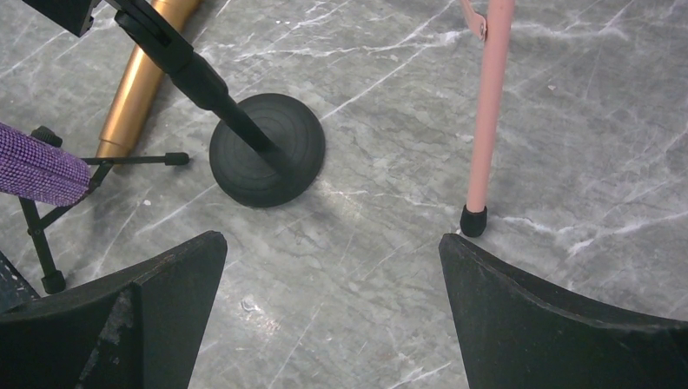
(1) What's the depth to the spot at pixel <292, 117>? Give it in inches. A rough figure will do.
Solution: 14 inches
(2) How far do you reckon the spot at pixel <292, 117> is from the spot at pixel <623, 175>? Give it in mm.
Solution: 280 millimetres
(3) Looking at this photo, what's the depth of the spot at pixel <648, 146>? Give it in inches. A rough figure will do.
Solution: 12 inches
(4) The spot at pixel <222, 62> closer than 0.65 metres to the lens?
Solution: yes
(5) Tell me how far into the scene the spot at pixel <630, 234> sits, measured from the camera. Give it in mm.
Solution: 286 millimetres
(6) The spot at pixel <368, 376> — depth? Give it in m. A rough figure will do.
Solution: 0.29 metres
